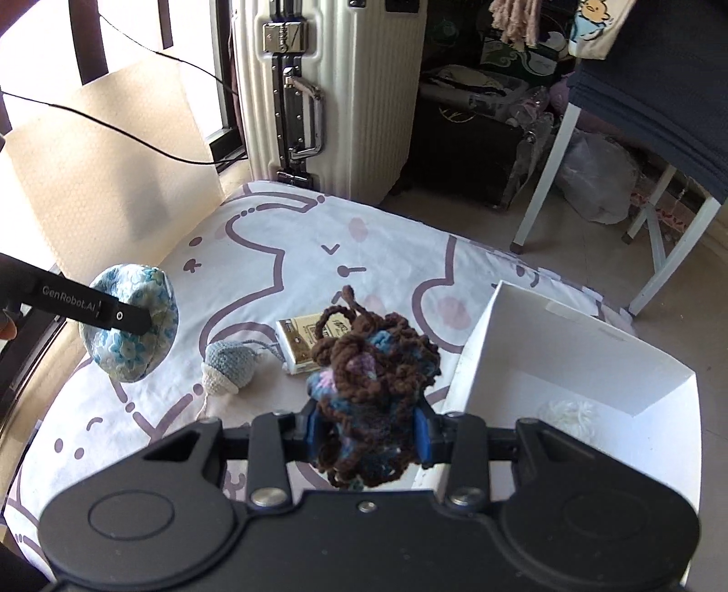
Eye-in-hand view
Need depth of the spot at x=355, y=79 from the camera.
37.4 cm

whats closer to the camera the spot at x=534, y=201 or the spot at x=460, y=239
the spot at x=460, y=239

Measure the spot at x=490, y=530 to the spot at x=460, y=239, straight line.
45.5 cm

What's the camera depth reading for the spot at x=486, y=208?
79.8 cm

Are the camera and the spot at x=490, y=530 separated by more than 11 cm? (Y/N)
N

